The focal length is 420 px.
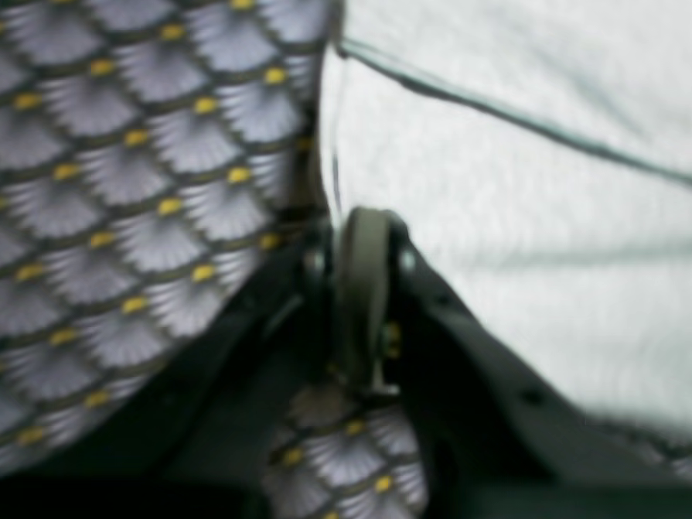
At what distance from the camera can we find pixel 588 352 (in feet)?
0.515

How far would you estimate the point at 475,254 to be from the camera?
5.80 inches

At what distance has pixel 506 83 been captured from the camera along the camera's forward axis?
15.1cm

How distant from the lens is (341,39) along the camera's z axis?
14.1cm

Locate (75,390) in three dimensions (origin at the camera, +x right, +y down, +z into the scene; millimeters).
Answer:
(-102, 50, 158)

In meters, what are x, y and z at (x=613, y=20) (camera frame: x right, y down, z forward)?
(0.100, -0.089, 0.156)

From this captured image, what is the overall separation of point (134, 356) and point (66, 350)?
0.025 m

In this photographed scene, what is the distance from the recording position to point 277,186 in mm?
160

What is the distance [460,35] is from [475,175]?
0.049 m

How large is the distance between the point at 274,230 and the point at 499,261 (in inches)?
3.28

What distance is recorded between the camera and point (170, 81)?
15.6cm

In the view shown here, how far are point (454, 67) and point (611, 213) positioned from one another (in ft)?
0.260

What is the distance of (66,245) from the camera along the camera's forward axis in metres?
0.155

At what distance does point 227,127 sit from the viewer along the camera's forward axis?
0.519 feet

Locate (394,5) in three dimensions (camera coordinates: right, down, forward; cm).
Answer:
(1.7, -8.7, 14.5)

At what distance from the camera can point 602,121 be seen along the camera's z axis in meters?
0.155

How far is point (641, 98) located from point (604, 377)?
0.345 ft

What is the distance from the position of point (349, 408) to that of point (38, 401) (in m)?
0.118
